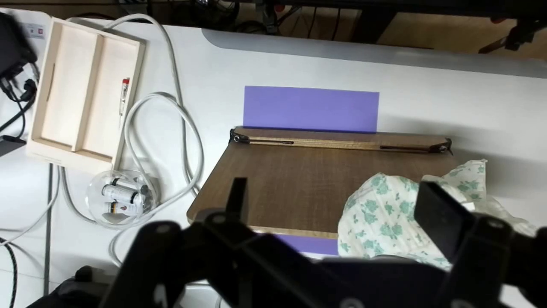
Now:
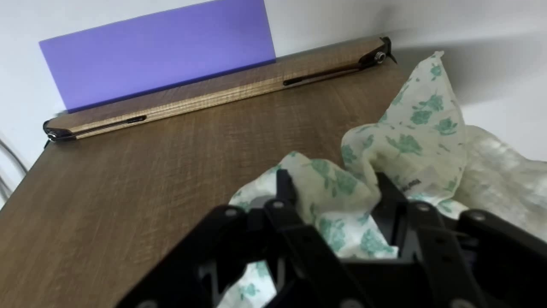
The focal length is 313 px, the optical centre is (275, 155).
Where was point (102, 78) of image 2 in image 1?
[270, 114]
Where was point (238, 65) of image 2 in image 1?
[351, 129]
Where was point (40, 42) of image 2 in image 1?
[245, 86]
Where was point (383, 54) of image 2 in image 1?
[445, 147]
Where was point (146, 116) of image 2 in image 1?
[293, 142]
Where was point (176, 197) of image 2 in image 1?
[317, 186]
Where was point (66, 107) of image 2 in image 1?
[243, 124]
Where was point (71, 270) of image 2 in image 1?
[267, 201]
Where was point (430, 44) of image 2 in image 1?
[477, 151]
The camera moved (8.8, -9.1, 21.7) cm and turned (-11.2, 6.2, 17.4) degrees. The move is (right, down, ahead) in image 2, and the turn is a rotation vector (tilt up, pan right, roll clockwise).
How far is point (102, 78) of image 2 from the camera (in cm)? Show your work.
Same point in image 1: (270, 114)
Lens distortion: small
Without the rotation = (270, 114) rotated by (11.2, -6.2, -17.4) degrees = (213, 58)
Shift in x = 213 - 102 = 111 px
Pixels from centre = 213 - 275 = -62 px
Depth = (focal length × move right - pixels from centre × move ahead) / shift = (313 × 8.8 - (-62) × 21.7) / 111 = (2754.4 - (-1345.4)) / 111 = 4099.8 / 111 = 36.9 cm
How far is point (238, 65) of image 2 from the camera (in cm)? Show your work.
Same point in image 1: (351, 129)
Lens distortion: small
Without the rotation = (351, 129) rotated by (11.2, -6.2, -17.4) degrees = (298, 50)
Shift in x = 298 - 238 = 60 px
Pixels from centre = 298 - 275 = 23 px
Depth = (focal length × move right - pixels from centre × move ahead) / shift = (313 × 8.8 - 23 × 21.7) / 60 = (2754.4 - 499.1) / 60 = 2255.3 / 60 = 37.6 cm
